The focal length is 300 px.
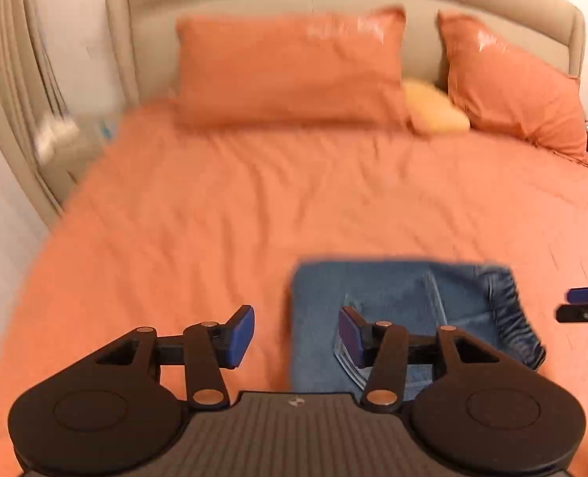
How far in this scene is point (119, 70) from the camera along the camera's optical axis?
2.405 ft

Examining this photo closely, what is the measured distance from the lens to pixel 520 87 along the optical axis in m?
0.619

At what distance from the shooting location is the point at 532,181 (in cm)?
56.8

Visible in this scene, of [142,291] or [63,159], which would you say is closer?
[142,291]

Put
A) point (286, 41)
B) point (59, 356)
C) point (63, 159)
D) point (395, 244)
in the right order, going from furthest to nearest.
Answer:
1. point (63, 159)
2. point (286, 41)
3. point (395, 244)
4. point (59, 356)

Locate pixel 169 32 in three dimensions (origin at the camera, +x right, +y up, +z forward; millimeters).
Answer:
(-386, 634, 681)

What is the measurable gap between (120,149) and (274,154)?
415 mm

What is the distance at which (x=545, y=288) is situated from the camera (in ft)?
1.258

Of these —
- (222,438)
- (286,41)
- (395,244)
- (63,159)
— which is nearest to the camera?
(222,438)

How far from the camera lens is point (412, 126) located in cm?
67.1

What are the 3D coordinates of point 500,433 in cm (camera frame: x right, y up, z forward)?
(4.2, -4.0, 3.9)

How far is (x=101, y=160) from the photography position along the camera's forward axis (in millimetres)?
625

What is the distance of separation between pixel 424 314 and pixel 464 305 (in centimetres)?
5.9

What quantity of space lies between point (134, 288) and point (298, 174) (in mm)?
368

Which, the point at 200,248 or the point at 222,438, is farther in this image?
the point at 200,248

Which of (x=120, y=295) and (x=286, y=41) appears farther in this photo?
(x=286, y=41)

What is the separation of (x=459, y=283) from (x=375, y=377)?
0.322 meters

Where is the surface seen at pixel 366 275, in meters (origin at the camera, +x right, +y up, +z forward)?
(0.086, -0.043, 0.341)

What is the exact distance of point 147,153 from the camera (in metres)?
0.630

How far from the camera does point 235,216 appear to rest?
494mm

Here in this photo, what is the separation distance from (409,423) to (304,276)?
0.297 metres

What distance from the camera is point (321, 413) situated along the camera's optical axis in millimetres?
55

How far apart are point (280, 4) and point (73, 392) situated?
956 millimetres
